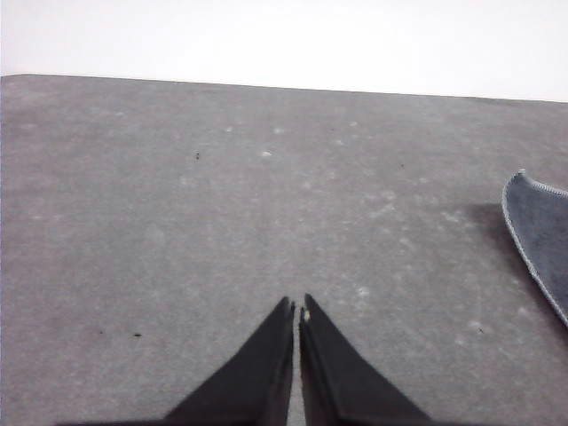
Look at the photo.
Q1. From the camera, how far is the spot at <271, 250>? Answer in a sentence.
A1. Seen from the camera, the spot at <271, 250> lies at a depth of 327mm.

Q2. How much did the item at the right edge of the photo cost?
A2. The photo can't show what it cost, so I can't tell.

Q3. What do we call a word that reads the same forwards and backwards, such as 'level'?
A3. It is called a palindrome.

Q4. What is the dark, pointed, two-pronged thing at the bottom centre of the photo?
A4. It looks like the gripper of the robot or hand-held device carrying the camera.

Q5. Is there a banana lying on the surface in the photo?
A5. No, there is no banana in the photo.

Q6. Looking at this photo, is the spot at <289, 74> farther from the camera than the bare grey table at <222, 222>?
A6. yes

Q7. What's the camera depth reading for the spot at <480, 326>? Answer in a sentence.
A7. From the viewpoint of this photo, the spot at <480, 326> is 276mm away.

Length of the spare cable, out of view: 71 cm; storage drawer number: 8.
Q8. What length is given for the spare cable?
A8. The spare cable's length is given as 71 cm.

